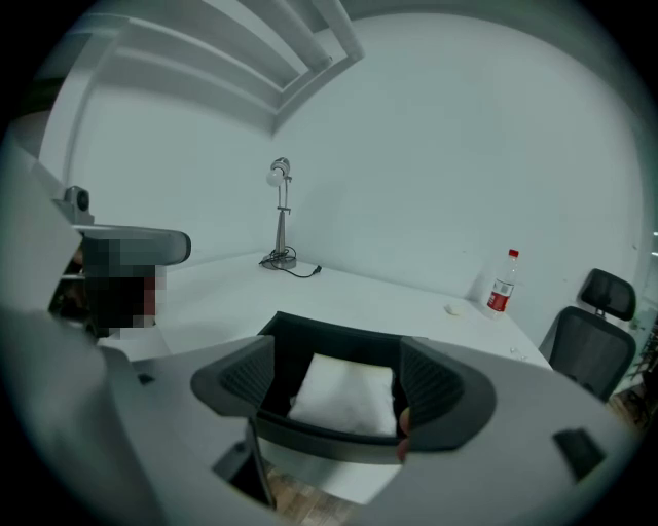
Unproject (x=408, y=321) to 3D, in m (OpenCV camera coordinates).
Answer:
(0.198, 0.155, 0.365)

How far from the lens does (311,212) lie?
0.721 meters

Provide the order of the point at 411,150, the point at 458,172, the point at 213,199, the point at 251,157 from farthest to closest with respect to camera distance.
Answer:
the point at 251,157 > the point at 213,199 > the point at 411,150 > the point at 458,172

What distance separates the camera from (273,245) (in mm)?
861

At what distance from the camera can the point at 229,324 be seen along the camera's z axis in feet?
0.941

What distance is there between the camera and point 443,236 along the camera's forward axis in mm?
496

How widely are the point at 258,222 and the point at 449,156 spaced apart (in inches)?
38.19

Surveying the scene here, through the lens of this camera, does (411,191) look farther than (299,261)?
No

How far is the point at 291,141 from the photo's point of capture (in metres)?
0.697

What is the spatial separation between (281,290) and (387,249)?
1.391ft

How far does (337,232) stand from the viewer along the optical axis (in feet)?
2.225

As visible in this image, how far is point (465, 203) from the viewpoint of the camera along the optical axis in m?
0.437

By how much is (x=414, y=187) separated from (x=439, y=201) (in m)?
0.105

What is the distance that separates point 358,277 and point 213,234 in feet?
2.300

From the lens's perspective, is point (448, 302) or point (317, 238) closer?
point (448, 302)

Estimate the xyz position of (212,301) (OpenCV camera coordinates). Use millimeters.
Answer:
(-320, 107, 347)

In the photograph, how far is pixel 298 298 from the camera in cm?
43.2

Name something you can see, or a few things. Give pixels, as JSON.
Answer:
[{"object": "black walls", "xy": [339, 338]}]
